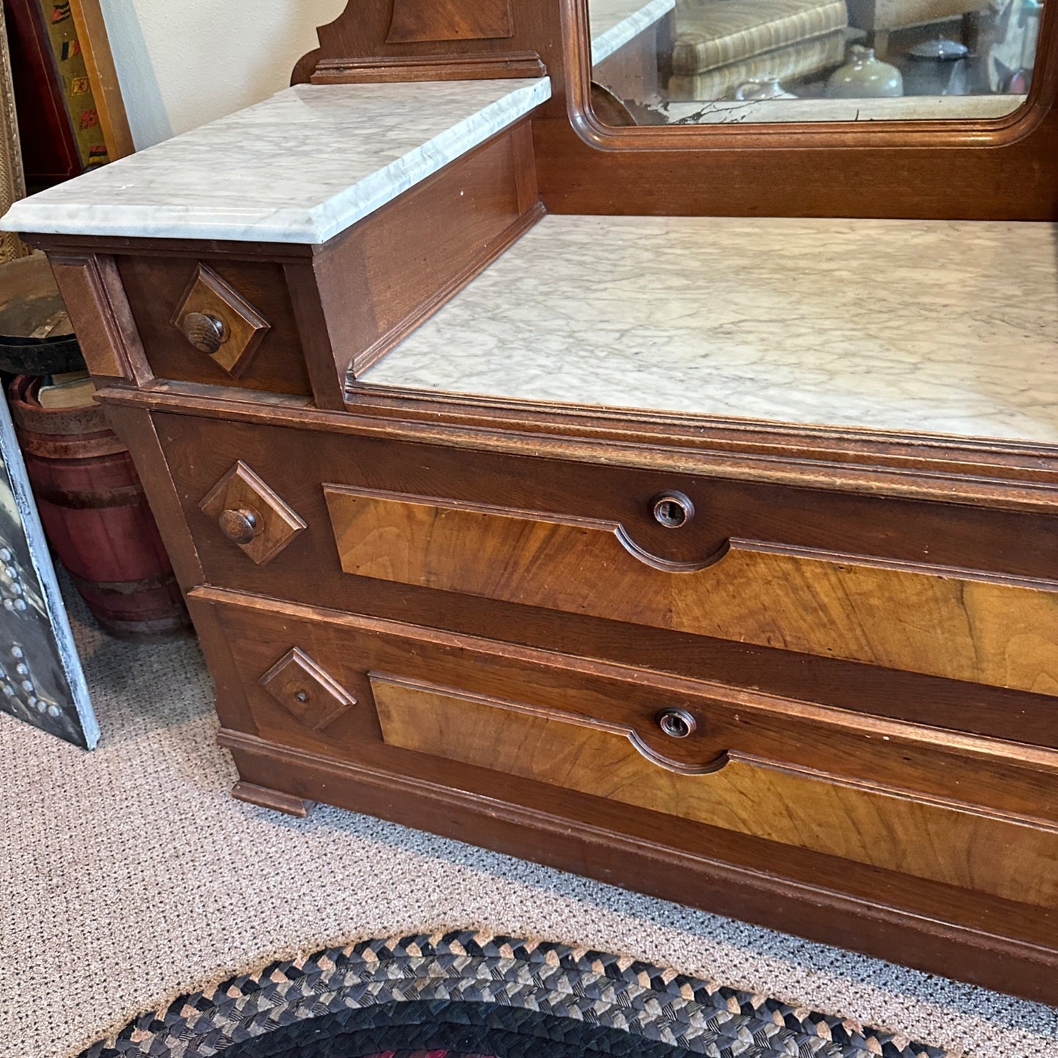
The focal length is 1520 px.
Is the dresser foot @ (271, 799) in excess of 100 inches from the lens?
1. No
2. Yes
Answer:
1.
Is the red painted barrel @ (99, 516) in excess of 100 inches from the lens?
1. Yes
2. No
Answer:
2.
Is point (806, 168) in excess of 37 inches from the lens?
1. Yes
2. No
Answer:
1.
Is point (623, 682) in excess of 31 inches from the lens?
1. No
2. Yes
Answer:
2.
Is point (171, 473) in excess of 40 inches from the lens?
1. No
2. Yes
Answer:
2.
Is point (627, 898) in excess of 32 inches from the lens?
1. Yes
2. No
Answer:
1.
